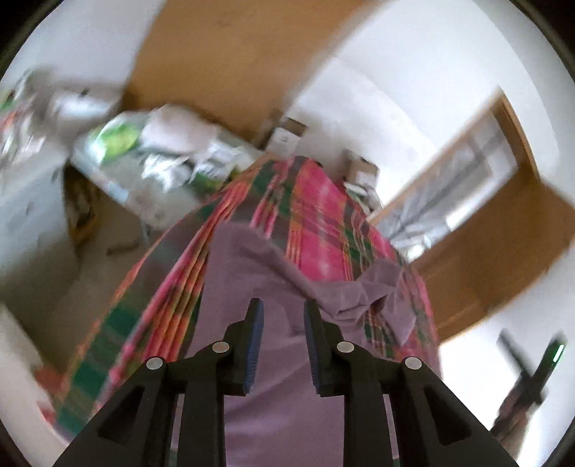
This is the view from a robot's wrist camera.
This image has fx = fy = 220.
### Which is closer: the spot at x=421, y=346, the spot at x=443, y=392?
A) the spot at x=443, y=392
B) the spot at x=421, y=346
A) the spot at x=443, y=392

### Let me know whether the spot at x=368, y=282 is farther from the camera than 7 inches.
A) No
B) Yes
B) Yes

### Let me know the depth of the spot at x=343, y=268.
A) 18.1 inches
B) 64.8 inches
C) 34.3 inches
A) 18.1 inches

